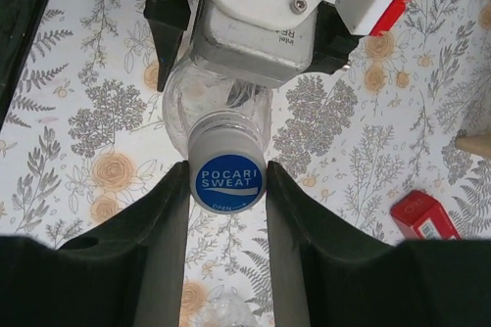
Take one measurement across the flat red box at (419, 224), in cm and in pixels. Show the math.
Physical size: about 5.7 cm
Edges: (405, 235), (443, 208)
Apparent size = sqrt((443 - 405)^2 + (235 - 208)^2) = 47 px
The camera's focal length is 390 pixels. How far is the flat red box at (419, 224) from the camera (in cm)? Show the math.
Depth = focal length * physical size / apparent size = 390 * 5.7 / 47 = 47.3 cm
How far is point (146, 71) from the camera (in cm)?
37.7
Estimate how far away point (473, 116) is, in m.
0.50
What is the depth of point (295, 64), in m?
0.14
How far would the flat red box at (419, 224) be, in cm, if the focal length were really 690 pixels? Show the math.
Depth = focal length * physical size / apparent size = 690 * 5.7 / 47 = 83.7 cm
